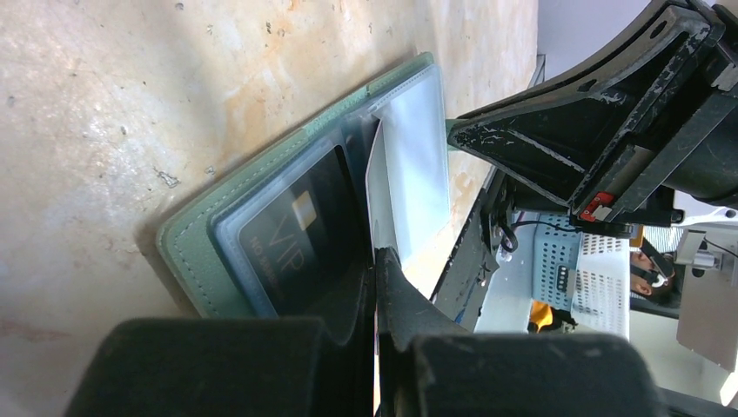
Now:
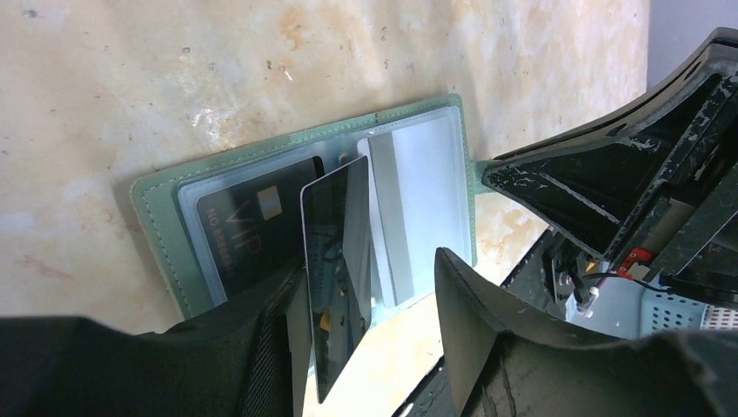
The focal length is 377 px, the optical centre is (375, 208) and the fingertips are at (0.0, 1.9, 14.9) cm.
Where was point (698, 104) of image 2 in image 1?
[665, 60]
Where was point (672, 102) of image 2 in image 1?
[644, 58]
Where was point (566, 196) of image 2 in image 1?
[533, 151]
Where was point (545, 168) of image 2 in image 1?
[513, 124]
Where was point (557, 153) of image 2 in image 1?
[528, 109]
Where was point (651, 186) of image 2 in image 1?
[616, 136]
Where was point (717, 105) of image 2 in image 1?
[681, 60]
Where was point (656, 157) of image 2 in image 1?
[616, 110]
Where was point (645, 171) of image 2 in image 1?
[604, 123]
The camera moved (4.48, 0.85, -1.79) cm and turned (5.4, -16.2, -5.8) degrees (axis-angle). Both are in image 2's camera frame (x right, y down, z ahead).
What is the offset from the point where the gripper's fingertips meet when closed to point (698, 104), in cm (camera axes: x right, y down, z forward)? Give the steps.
Same point in image 1: (665, 60)
Lens distortion: small
Corrected for the turn = (665, 60) rotated by (-5.4, 16.2, 5.8) degrees = (891, 102)
Shift in x = 891 − 698 = 193 px
Pixels from centre = 891 − 375 = 516 px
Depth = (focal length × move right − pixels from centre × move ahead) / shift = (377 × 4.48 − 516 × (-1.79)) / 193 = (1688.96 − (-923.64)) / 193 = 2612.6 / 193 = 13.5 cm
Right of the camera ≈ 11.7 cm
Down from the camera ≈ -3.8 cm
From the fingertips = (right, down, depth) − fingertips = (11.7, -3.8, 13.5) − (0.0, 1.9, 14.9) = (11.7, -5.7, -1.4) cm
Would closing now pinch that exact spot? no
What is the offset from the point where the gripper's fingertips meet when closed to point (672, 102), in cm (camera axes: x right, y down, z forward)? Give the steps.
Same point in image 1: (644, 58)
Lens distortion: small
Corrected for the turn = (644, 58) rotated by (-5.4, 16.2, 5.8) degrees = (855, 100)
Shift in x = 855 − 672 = 183 px
Pixels from centre = 855 − 375 = 480 px
Depth = (focal length × move right − pixels from centre × move ahead) / shift = (377 × 4.48 − 480 × (-1.79)) / 183 = (1688.96 − (-859.2)) / 183 = 2548.16 / 183 = 13.9 cm
Right of the camera ≈ 11.1 cm
Down from the camera ≈ -4.0 cm
From the fingertips = (right, down, depth) − fingertips = (11.1, -4.0, 13.9) − (0.0, 1.9, 14.9) = (11.1, -5.9, -1.0) cm
Would closing now pinch that exact spot? no
